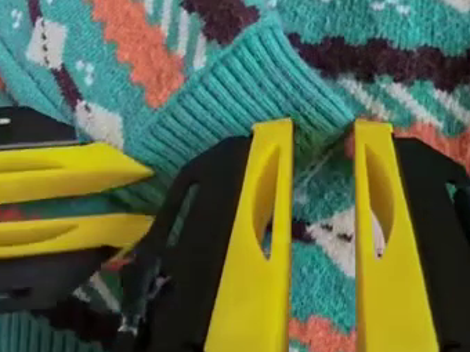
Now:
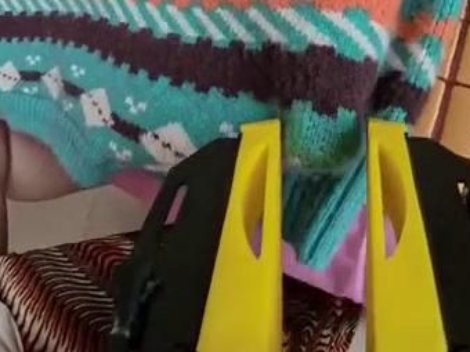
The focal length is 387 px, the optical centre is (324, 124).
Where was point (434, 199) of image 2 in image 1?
on the gripper
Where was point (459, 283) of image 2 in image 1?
on the gripper
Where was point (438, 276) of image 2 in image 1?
on the gripper
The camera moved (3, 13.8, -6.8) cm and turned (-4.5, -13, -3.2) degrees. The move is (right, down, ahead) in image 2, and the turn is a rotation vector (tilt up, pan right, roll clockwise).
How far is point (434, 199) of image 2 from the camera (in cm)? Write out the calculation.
In image 1: it moves with the camera, so can't triangulate
Depth by eye ≈ 8.8 cm
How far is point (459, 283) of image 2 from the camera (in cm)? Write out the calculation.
In image 1: it moves with the camera, so can't triangulate
Depth by eye ≈ 6.9 cm
